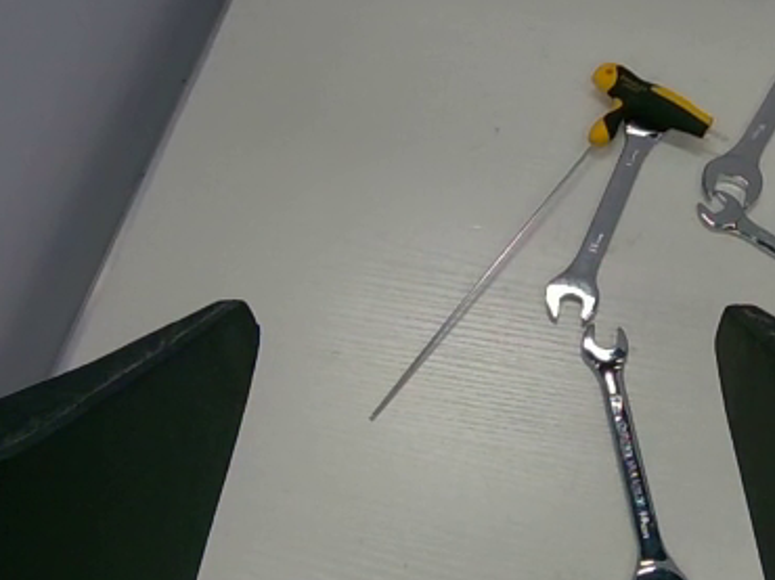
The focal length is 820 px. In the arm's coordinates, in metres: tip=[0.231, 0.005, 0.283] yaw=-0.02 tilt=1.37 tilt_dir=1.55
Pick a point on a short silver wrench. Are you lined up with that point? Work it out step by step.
Short silver wrench: pixel (633, 476)
Spot straight below the gripper: (501, 529)
Offset right in the picture ≈ 0.065 m
Offset up in the picture ≈ 0.024 m
Picture right, in the arm's axes = (cos(yaw), sin(yaw)) = (cos(-0.02), sin(-0.02)) = (1.000, -0.020)
Picture up, in the arm's axes = (-sin(yaw), cos(yaw)) = (0.020, 1.000)
Move = offset right * picture right + offset up * picture up = 0.065 * (1.000, -0.020) + 0.024 * (0.020, 1.000) = (0.065, 0.023) m
Target = tip + move = (0.231, 0.005) + (0.065, 0.023) = (0.296, 0.028) m
Distance to move = sqrt(0.065^2 + 0.023^2) = 0.069 m
Lined up (within 0.02 m)? 0.069 >= 0.02, so no
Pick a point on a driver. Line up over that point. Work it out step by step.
Driver: pixel (646, 105)
Spot straight below the gripper: (501, 529)
Offset right in the picture ≈ 0.083 m
Offset up in the picture ≈ 0.234 m
Picture right, in the arm's axes = (cos(yaw), sin(yaw)) = (cos(-0.02), sin(-0.02)) = (1.000, -0.020)
Picture up, in the arm's axes = (-sin(yaw), cos(yaw)) = (0.020, 1.000)
Move = offset right * picture right + offset up * picture up = 0.083 * (1.000, -0.020) + 0.234 * (0.020, 1.000) = (0.088, 0.232) m
Target = tip + move = (0.231, 0.005) + (0.088, 0.232) = (0.319, 0.237) m
Distance to move = sqrt(0.088^2 + 0.232^2) = 0.248 m
Lined up to begin with (within 0.02 m)? 0.248 >= 0.02, so no
